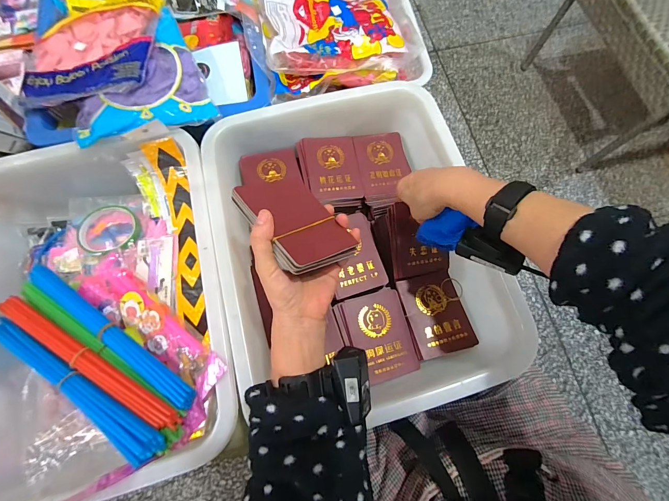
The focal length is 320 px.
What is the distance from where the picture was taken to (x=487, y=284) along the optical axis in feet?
1.433

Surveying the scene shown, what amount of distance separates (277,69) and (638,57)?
1.071 meters

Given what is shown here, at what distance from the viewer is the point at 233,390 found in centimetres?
37.5

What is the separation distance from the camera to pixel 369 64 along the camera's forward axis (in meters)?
0.504

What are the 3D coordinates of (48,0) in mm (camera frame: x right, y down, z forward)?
(-487, -426, 561)

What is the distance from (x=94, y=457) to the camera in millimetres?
389

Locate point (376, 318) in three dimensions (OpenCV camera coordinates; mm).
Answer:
(63, 100, 473)

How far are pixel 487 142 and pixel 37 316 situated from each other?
4.423 ft

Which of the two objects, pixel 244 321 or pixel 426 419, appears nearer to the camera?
pixel 244 321

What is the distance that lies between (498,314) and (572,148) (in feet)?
3.762

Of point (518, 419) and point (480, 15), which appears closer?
point (518, 419)

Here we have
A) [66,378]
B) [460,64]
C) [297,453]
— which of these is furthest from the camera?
[460,64]

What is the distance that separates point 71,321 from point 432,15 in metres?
1.664

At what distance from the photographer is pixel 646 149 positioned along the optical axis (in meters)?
1.182

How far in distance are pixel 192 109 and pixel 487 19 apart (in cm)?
150.1

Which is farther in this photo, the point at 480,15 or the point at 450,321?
the point at 480,15

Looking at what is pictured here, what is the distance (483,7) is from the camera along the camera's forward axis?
4.627ft

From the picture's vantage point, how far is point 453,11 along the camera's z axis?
140.2 centimetres

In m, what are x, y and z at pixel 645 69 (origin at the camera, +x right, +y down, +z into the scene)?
(0.882, -0.511, 0.878)

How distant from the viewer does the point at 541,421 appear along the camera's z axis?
485mm

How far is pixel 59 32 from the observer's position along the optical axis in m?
0.518

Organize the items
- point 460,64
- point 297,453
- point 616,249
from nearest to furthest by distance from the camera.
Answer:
point 616,249, point 297,453, point 460,64

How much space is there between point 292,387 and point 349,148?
393 millimetres
